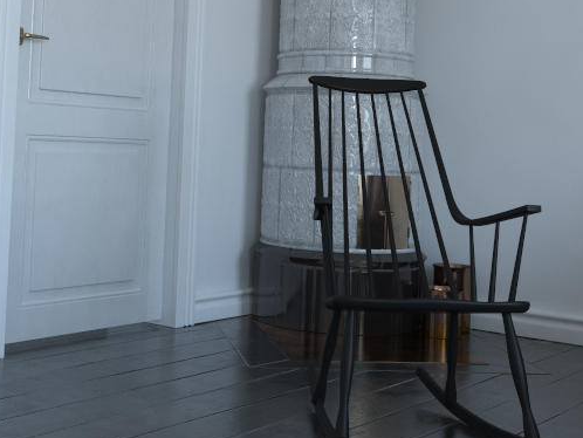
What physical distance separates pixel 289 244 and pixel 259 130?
1.99ft

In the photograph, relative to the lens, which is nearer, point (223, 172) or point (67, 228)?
point (67, 228)

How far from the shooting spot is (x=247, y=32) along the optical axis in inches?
182

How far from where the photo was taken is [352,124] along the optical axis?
4.36 metres

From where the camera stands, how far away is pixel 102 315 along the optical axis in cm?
406

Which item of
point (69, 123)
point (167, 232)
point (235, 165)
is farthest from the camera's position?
point (235, 165)

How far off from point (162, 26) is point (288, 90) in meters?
0.62

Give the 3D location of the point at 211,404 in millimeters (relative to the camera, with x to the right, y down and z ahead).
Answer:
(-240, 542, 3112)

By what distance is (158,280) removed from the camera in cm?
433

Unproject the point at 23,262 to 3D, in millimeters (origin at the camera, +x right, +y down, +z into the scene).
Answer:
(-969, 163, 3706)

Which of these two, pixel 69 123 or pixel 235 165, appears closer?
pixel 69 123

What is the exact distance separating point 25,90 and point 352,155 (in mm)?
1435

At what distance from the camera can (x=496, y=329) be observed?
4684 mm

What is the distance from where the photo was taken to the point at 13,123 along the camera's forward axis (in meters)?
3.49

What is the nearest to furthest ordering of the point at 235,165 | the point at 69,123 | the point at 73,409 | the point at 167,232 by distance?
1. the point at 73,409
2. the point at 69,123
3. the point at 167,232
4. the point at 235,165

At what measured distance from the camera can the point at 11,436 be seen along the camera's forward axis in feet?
8.69

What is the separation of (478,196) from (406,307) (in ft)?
6.98

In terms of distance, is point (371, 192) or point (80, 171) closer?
point (80, 171)

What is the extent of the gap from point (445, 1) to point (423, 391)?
6.69 ft

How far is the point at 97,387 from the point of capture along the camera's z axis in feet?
10.6

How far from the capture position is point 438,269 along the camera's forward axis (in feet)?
15.2

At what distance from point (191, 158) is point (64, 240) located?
722 millimetres

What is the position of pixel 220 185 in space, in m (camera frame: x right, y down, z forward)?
(-0.31, -0.15, 4.55)
